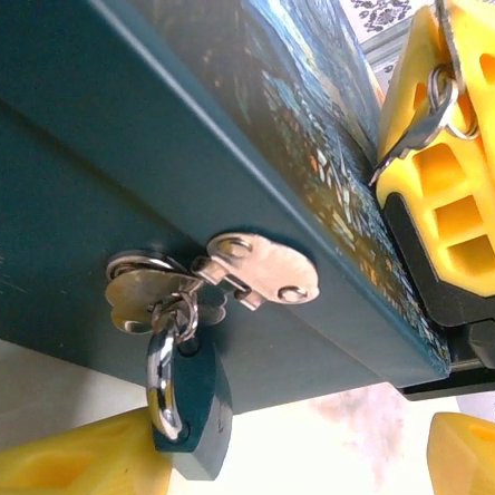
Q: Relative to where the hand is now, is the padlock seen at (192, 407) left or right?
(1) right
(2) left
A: (2)
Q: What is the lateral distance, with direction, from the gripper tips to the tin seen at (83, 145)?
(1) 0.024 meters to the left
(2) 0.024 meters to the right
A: (1)
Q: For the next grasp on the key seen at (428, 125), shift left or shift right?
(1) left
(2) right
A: (2)
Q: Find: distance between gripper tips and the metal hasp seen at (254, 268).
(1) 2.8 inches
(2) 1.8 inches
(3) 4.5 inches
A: (2)
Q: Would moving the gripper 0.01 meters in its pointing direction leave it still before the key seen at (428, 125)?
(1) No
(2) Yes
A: (2)
